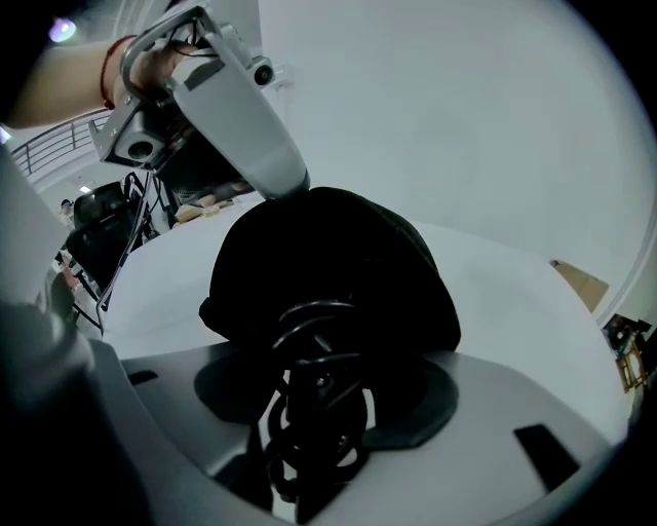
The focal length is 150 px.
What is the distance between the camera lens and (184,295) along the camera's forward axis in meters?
0.172

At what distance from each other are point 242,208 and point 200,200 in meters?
0.524

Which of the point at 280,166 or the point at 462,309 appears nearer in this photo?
the point at 280,166

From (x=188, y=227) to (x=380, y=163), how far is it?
26.77 inches

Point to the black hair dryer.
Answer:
[318,406]

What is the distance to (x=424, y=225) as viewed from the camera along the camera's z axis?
0.334 meters

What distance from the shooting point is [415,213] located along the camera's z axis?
1.466 ft

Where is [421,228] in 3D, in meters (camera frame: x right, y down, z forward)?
(0.219, -0.071, 0.319)

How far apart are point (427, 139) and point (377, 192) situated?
22.1 cm

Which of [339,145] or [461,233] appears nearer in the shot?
[461,233]

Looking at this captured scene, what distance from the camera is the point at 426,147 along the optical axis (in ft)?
1.090

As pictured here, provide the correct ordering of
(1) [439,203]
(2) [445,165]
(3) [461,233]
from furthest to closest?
(1) [439,203]
(2) [445,165]
(3) [461,233]

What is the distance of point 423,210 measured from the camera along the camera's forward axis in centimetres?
43.0

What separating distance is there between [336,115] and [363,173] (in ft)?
0.688

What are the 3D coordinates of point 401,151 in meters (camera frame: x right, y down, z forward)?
(0.221, -0.313, 0.370)

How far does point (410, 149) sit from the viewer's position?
35.6cm

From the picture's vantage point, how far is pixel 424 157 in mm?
350

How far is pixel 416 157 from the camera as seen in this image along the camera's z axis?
0.360 m
